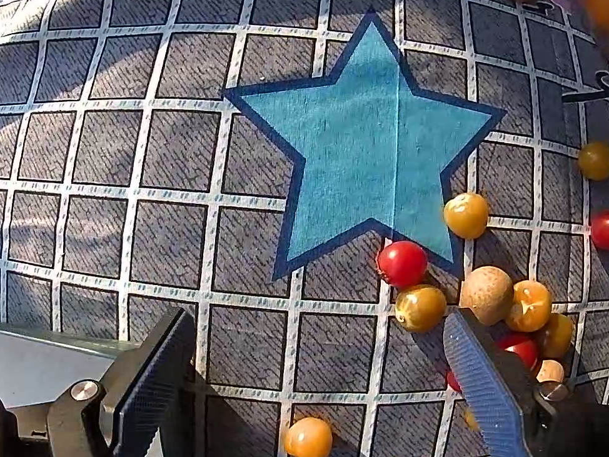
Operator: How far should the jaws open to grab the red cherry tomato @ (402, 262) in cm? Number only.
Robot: 2
